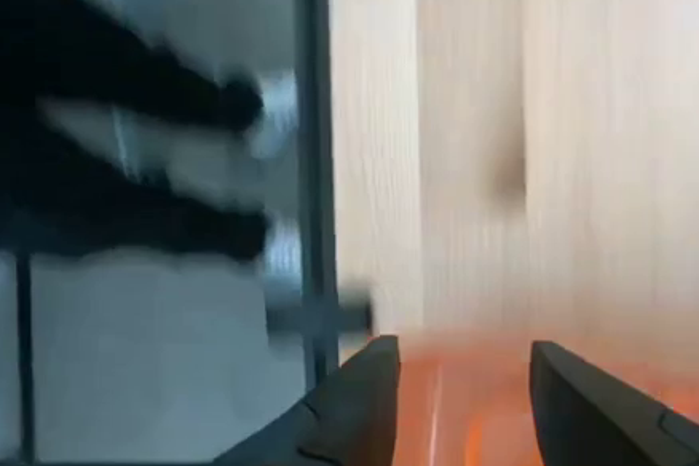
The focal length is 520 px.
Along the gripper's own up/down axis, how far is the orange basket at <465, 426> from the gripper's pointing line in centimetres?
down: 8.6
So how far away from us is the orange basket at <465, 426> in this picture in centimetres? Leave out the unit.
22.4
